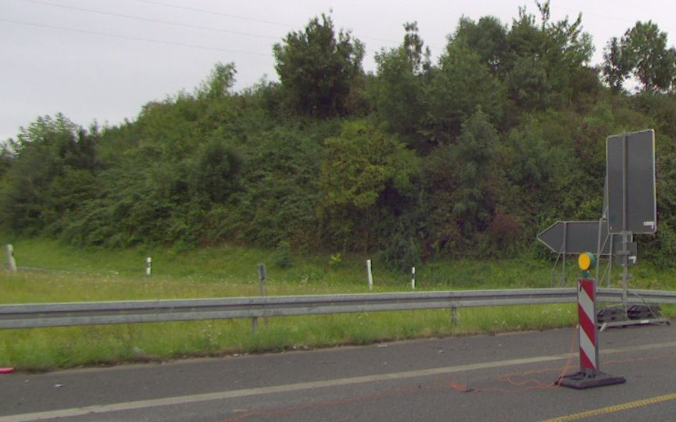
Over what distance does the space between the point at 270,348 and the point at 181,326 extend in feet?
4.83

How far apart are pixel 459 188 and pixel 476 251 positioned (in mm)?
3383

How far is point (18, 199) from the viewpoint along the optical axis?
46.1 metres

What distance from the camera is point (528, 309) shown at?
1515 cm

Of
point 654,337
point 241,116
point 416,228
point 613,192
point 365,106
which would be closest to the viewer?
point 654,337

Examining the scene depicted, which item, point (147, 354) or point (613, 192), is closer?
point (147, 354)

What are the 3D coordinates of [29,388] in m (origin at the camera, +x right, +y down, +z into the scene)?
(-3.21, 1.83, 8.08)

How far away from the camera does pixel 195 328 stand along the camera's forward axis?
1175cm

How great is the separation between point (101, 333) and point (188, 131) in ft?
123

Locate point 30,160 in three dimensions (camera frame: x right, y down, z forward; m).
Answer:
(-18.33, -2.84, 47.06)

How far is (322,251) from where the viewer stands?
116ft

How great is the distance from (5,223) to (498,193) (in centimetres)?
3157

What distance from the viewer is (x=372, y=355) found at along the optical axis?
1012 cm

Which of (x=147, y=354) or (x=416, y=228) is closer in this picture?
(x=147, y=354)

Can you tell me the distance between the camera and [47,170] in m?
47.3

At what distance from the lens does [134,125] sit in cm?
5727

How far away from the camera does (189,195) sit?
131ft

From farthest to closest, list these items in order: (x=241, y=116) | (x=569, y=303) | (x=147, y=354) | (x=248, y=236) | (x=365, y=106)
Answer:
1. (x=241, y=116)
2. (x=365, y=106)
3. (x=248, y=236)
4. (x=569, y=303)
5. (x=147, y=354)

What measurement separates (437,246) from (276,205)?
29.6 feet

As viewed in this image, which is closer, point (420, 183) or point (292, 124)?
point (420, 183)

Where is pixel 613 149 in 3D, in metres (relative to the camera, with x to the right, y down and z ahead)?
(5.82, -1.27, 14.52)

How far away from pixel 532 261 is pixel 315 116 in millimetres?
20172

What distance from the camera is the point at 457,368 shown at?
879 cm
